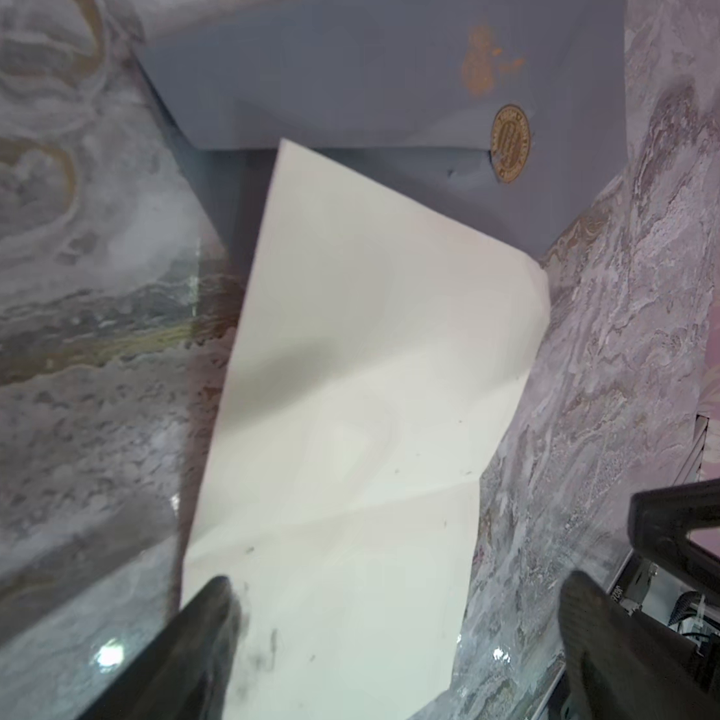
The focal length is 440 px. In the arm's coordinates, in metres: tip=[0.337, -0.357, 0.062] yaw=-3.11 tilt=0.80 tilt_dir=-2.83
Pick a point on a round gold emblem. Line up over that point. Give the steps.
Round gold emblem: at (511, 130)
Spot straight below the gripper: (291, 501)
Gap right in the picture ≈ 0.103 m
Gap up in the picture ≈ 0.104 m
Picture right, in the arm's axes = (cos(yaw), sin(yaw)) = (cos(-3.11), sin(-3.11)) = (-1.000, -0.032)
Picture up, in the arm's axes = (-sin(yaw), cos(yaw)) = (0.032, -1.000)
Move = gap right * picture right + gap up * picture up = 0.103 * (-1.000, -0.032) + 0.104 * (0.032, -1.000) = (-0.100, -0.107) m
Goal = tip + move = (0.337, -0.357) + (-0.100, -0.107) = (0.237, -0.464) m
Length of the move = sqrt((-0.100)^2 + (-0.107)^2) = 0.146 m
Lined up to begin with (within 0.02 m)? 0.146 >= 0.02, so no
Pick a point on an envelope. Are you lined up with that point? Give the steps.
Envelope: at (442, 75)
Spot straight below the gripper: (291, 501)
Gap right in the picture ≈ 0.063 m
Gap up in the picture ≈ 0.114 m
Picture right, in the arm's axes = (cos(yaw), sin(yaw)) = (cos(-3.11), sin(-3.11)) = (-1.000, -0.032)
Picture up, in the arm's axes = (-sin(yaw), cos(yaw)) = (0.032, -1.000)
Move = gap right * picture right + gap up * picture up = 0.063 * (-1.000, -0.032) + 0.114 * (0.032, -1.000) = (-0.059, -0.116) m
Goal = tip + move = (0.337, -0.357) + (-0.059, -0.116) = (0.278, -0.473) m
Length of the move = sqrt((-0.059)^2 + (-0.116)^2) = 0.130 m
Lined up (within 0.02 m)? 0.130 >= 0.02, so no
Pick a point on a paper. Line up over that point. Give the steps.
Paper: at (394, 313)
Spot straight below the gripper: (291, 501)
Gap right in the picture ≈ 0.035 m
Gap up in the picture ≈ 0.048 m
Picture right, in the arm's axes = (cos(yaw), sin(yaw)) = (cos(-3.11), sin(-3.11)) = (-1.000, -0.032)
Picture up, in the arm's axes = (-sin(yaw), cos(yaw)) = (0.032, -1.000)
Move = gap right * picture right + gap up * picture up = 0.035 * (-1.000, -0.032) + 0.048 * (0.032, -1.000) = (-0.033, -0.049) m
Goal = tip + move = (0.337, -0.357) + (-0.033, -0.049) = (0.304, -0.406) m
Length of the move = sqrt((-0.033)^2 + (-0.049)^2) = 0.059 m
Lined up to begin with (within 0.02 m)? 0.059 >= 0.02, so no
